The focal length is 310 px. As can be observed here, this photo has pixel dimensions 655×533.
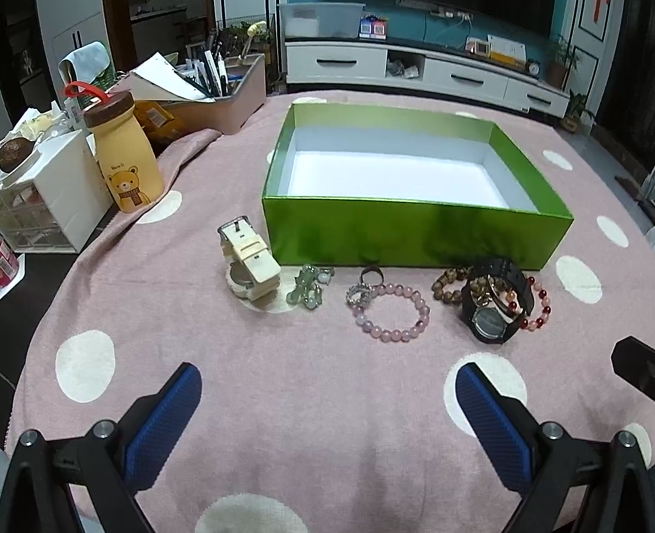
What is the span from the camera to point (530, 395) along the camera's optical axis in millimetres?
190

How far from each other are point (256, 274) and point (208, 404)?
0.099 meters

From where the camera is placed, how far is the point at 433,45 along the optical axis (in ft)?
5.229

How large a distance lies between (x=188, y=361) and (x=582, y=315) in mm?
370

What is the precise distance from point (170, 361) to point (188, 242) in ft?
0.425

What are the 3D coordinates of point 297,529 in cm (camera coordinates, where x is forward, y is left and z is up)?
(13.7, 1.9, -15.9)

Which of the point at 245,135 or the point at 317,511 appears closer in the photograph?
the point at 317,511

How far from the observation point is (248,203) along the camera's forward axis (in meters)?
0.332

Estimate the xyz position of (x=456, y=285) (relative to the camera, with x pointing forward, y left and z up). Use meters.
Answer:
(0.261, -0.116, -0.017)

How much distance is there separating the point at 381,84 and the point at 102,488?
6.752 ft

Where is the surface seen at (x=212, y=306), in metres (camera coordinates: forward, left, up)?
(0.244, 0.095, -0.033)

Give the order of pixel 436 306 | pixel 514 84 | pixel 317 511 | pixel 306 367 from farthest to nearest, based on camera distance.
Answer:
pixel 514 84
pixel 436 306
pixel 306 367
pixel 317 511

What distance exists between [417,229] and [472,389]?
162mm

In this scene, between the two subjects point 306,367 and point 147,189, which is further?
point 147,189

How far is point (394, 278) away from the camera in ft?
0.868

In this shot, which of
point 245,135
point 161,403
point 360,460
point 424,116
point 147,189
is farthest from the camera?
point 245,135

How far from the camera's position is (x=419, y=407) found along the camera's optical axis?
191mm

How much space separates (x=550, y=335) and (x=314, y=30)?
191.9 centimetres

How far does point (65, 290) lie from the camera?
220 mm

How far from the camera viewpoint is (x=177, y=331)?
0.227 meters

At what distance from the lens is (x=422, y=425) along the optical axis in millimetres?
183

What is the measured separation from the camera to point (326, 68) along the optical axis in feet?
5.264

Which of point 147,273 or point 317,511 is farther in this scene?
point 147,273
